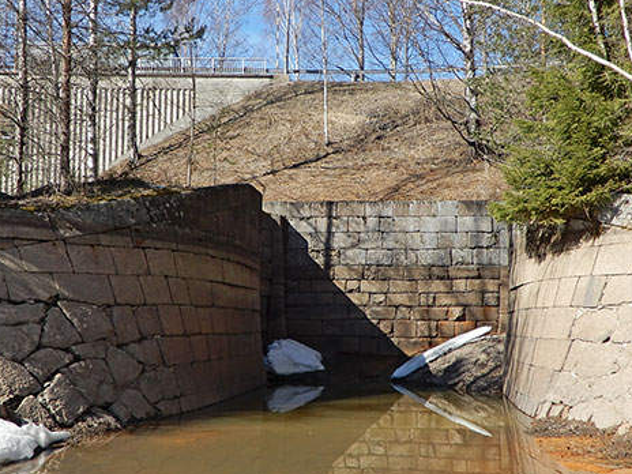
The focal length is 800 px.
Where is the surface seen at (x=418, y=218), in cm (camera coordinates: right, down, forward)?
(214, -38, 1667)

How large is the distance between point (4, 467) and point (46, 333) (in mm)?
1710

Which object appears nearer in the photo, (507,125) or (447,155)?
(507,125)

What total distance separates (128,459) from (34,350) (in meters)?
1.60

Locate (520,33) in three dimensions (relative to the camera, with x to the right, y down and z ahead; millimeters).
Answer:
(4079, -4048, 16052)

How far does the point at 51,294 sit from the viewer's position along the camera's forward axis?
318 inches

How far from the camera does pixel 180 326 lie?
32.8 feet

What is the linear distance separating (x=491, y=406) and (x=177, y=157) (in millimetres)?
14896

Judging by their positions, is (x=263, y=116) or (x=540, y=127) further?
(x=263, y=116)

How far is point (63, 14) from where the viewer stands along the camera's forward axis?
12849 millimetres

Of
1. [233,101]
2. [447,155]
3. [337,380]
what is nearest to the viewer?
[337,380]

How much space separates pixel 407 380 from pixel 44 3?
368 inches

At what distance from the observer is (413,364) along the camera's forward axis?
1507 cm

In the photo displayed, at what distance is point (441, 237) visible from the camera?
1659 cm

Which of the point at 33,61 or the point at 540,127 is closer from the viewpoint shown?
the point at 540,127

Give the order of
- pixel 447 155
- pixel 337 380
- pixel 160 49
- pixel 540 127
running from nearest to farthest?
pixel 540 127 → pixel 337 380 → pixel 160 49 → pixel 447 155

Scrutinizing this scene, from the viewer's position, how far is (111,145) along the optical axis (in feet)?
81.1

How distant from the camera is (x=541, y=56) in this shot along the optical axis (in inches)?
532

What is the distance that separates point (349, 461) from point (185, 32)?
47.2ft

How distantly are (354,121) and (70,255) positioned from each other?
18119mm

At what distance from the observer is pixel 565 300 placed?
9277 millimetres

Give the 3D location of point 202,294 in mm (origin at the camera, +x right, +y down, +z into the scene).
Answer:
(-1544, 788, 10816)

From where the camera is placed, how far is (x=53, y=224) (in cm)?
836
